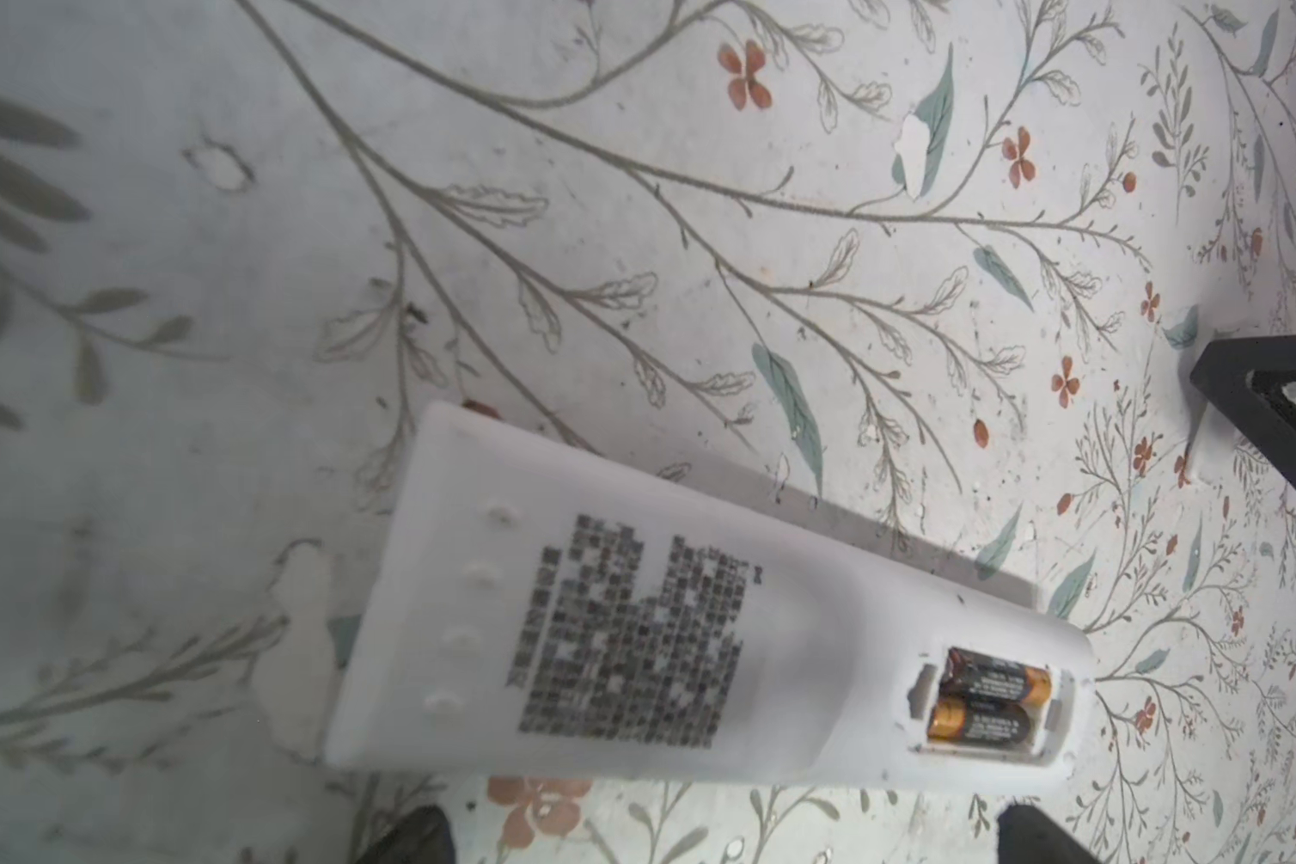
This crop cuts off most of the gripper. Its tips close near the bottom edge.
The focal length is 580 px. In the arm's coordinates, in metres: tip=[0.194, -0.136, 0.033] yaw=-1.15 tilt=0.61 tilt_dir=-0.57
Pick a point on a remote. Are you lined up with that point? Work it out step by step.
Remote: at (623, 623)
Spot straight below the gripper: (692, 800)
Offset right in the picture ≈ -0.014 m
Offset up in the picture ≈ 0.033 m
Picture right, in the arm's axes = (cos(yaw), sin(yaw)) = (cos(-1.15), sin(-1.15)) = (0.408, -0.913)
Picture up, in the arm's axes = (-sin(yaw), cos(yaw)) = (0.913, 0.408)
Move = offset right * picture right + offset up * picture up = -0.014 * (0.408, -0.913) + 0.033 * (0.913, 0.408) = (0.024, 0.026) m
Goal = tip + move = (0.194, -0.136) + (0.024, 0.026) = (0.218, -0.110) m
Distance to move = sqrt(0.024^2 + 0.026^2) = 0.035 m
Lined up (within 0.02 m)? 0.035 >= 0.02, so no
